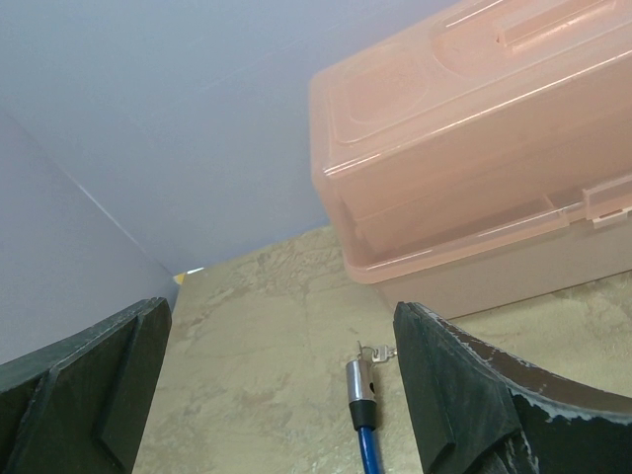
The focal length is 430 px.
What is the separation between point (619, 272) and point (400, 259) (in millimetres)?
194

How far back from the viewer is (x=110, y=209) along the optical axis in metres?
0.61

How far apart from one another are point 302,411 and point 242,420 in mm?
71

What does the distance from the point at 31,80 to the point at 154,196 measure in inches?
7.76

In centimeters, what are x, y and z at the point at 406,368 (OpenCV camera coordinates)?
(2.8, 4.2, 13.4)

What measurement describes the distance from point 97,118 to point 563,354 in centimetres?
55.9

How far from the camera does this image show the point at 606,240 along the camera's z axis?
0.33 metres

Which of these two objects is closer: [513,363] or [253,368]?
[513,363]

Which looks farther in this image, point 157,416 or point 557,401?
point 157,416

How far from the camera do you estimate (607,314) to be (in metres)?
0.35

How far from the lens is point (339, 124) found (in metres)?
0.33

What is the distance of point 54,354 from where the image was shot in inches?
3.55

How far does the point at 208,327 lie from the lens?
56.6 centimetres

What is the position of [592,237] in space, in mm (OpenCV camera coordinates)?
(208, 0, 323)

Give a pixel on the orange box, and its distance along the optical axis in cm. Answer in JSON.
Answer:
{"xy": [510, 148], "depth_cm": 28.1}

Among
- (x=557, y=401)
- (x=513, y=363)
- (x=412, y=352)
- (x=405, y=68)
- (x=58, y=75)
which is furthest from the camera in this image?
(x=58, y=75)

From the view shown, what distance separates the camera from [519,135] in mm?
276

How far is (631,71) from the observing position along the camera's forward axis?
0.25m
